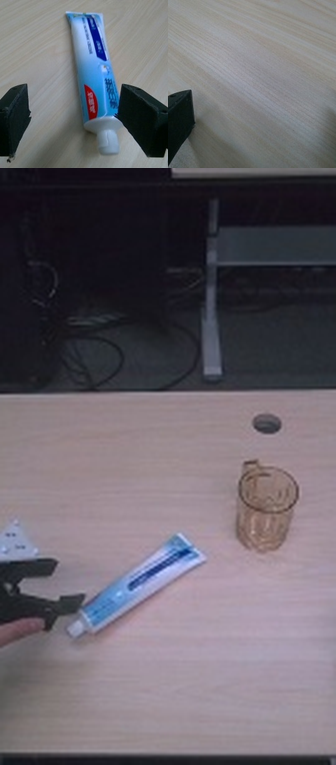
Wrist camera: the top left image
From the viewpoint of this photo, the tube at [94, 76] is 15.3 centimeters away.
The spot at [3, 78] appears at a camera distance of 16.5 centimeters.
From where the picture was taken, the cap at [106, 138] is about 13.0 centimeters away.
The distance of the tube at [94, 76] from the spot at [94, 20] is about 10.6 centimeters.
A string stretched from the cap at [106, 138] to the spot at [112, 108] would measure 2.5 centimeters.
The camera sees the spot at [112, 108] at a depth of 13.3 centimeters.
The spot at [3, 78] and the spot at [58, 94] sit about 6.7 centimeters from each other.
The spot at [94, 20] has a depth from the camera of 21.9 centimeters.
